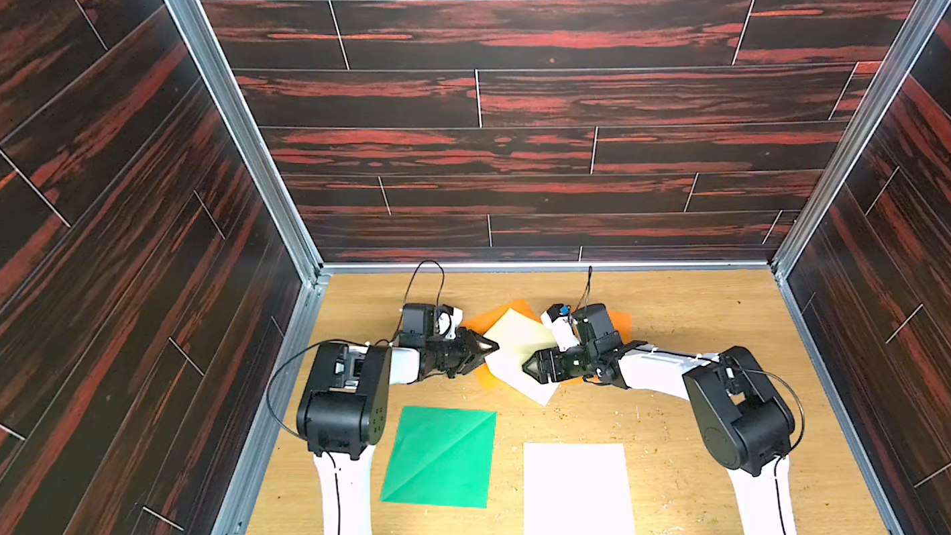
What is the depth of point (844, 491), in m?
0.892
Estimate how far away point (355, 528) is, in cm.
62.7
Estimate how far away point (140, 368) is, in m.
0.721
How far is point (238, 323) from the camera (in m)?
0.958
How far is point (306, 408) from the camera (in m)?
0.596
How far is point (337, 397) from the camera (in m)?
0.605
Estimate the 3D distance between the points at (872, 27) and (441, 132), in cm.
77.2
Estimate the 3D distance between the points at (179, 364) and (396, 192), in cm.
52.7
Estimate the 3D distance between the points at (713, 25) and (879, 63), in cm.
33.1
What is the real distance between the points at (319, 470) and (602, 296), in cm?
76.8
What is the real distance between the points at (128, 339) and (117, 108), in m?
0.319
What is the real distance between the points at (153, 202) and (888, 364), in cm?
126.1
